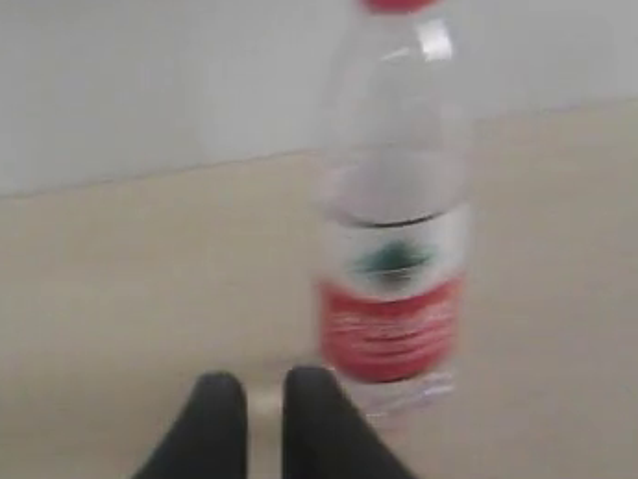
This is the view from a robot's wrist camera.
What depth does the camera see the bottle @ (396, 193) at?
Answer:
Somewhere near 37.2 cm.
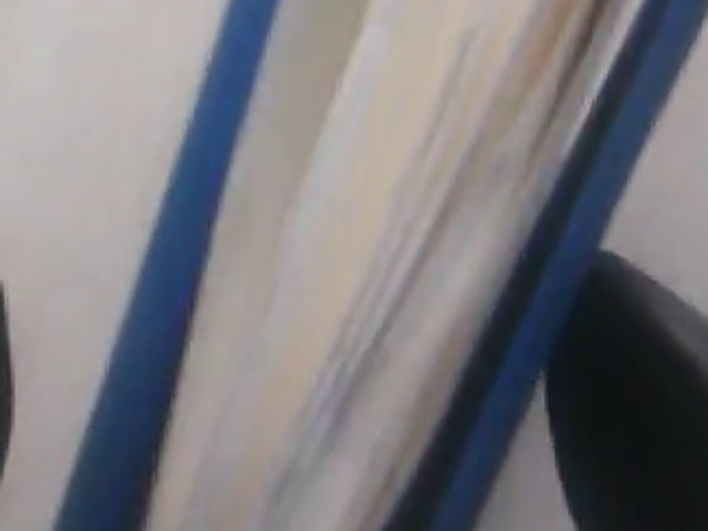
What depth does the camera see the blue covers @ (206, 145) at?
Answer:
Somewhere near 30.3 cm.
